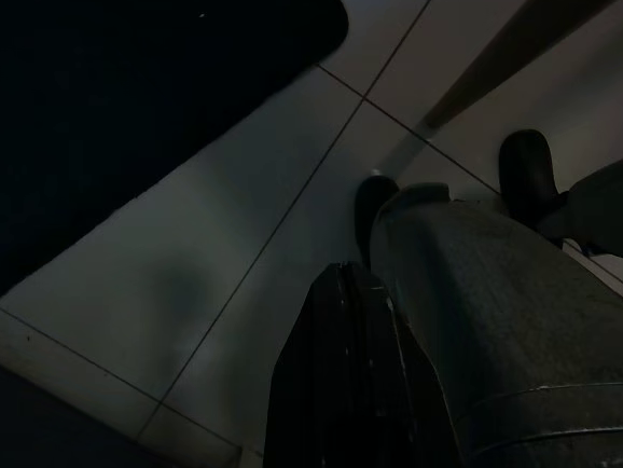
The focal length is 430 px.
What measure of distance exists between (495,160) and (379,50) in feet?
0.763

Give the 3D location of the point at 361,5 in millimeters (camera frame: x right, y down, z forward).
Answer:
(68, -311, 583)

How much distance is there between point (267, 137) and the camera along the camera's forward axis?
0.628 metres

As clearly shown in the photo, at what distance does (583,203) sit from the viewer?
47.8 cm

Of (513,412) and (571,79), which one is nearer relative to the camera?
(513,412)

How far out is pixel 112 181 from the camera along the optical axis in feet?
2.147

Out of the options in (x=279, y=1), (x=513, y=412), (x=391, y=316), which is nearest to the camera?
(x=391, y=316)

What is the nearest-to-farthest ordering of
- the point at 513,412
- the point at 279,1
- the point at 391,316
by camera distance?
the point at 391,316, the point at 513,412, the point at 279,1

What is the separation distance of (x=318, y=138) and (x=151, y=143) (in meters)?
0.247

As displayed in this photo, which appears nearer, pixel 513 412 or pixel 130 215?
pixel 513 412

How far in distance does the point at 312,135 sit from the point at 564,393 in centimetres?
54.7

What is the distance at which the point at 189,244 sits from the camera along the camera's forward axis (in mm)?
663

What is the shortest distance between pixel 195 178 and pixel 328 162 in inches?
7.75

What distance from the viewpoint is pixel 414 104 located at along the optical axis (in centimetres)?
61.6

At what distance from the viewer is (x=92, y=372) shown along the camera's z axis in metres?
0.696

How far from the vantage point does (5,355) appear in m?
0.674

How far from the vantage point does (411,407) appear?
0.071 metres

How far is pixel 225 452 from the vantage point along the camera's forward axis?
749 millimetres

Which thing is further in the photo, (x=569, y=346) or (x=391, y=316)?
(x=569, y=346)

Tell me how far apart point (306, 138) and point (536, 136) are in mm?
330

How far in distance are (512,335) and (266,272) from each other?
0.558m

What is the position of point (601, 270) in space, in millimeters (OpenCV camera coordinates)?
(464, 58, 690)

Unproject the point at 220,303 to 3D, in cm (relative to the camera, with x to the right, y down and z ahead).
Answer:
(-14.7, 11.2, 69.7)
